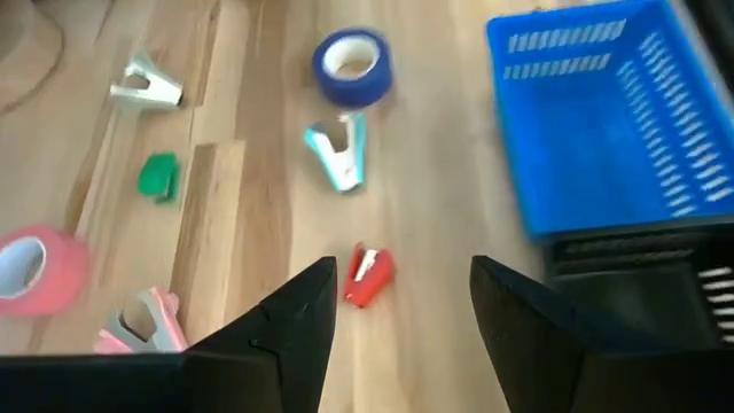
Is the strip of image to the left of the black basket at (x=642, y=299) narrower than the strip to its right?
No.
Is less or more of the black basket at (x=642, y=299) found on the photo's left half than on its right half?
Less.
